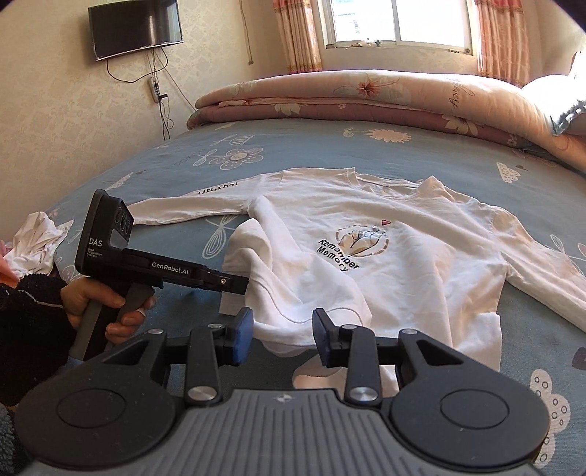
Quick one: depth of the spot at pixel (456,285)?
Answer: That's 275 mm.
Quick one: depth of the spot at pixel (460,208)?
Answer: That's 408 mm.
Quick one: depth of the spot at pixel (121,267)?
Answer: That's 218 mm.
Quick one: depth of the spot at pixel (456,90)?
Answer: That's 668 mm.
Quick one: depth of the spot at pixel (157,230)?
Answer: That's 501 mm.
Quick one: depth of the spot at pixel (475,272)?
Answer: That's 276 mm.
